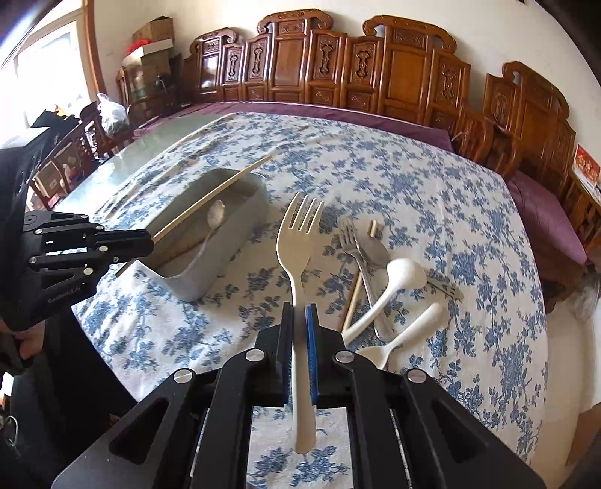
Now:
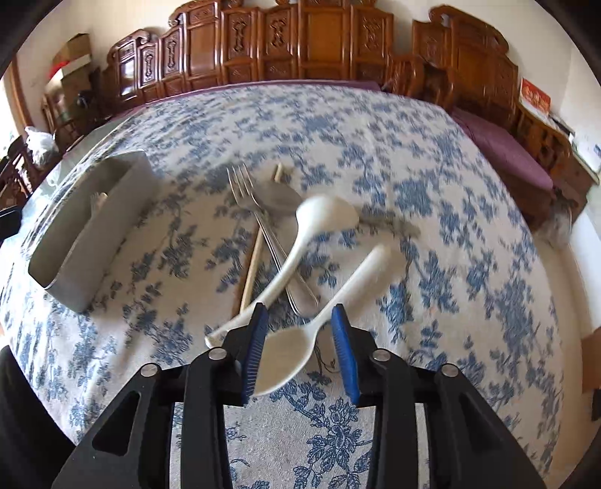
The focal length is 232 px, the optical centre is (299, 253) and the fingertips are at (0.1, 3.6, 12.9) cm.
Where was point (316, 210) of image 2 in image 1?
[403, 271]
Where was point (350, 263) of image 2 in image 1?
[415, 311]
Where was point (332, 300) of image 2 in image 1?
[401, 334]
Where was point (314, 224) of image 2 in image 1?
[400, 281]
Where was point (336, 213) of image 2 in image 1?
[414, 276]
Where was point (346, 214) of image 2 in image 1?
[420, 278]
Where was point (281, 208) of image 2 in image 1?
[376, 261]
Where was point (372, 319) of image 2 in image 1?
[422, 350]
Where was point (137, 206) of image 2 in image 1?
[252, 224]
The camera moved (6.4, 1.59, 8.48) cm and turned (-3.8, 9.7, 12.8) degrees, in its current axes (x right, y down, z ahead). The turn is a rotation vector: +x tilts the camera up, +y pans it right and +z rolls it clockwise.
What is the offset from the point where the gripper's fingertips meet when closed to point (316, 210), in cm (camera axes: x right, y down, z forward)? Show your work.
Match in image 1: (403, 271)
Lens distortion: too large to triangulate
Depth ~ 18.5 cm
Right of the camera = (x - centre x) * depth / focal length = (316 - 299) * 18.5 / 232 = 1.4 cm
Down from the camera = (y - centre y) * depth / focal length = (210 - 253) * 18.5 / 232 = -3.4 cm
Offset = (right, down, depth) - fingertips = (1.4, -3.4, 18.5) - (0.1, 3.6, 12.9) = (1.3, -7.0, 5.6) cm
Between the fingers? no
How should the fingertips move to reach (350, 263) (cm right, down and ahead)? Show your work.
Match in image 1: (415, 311)
Lens distortion: too large to triangulate
Depth ~ 18.5 cm
Right of the camera ~ 4.2 cm
Down from the camera ~ 0.7 cm
Offset = (right, down, depth) - fingertips = (4.2, 0.7, 18.5) - (0.1, 3.6, 12.9) = (4.1, -2.9, 5.6) cm
Between the fingers? no
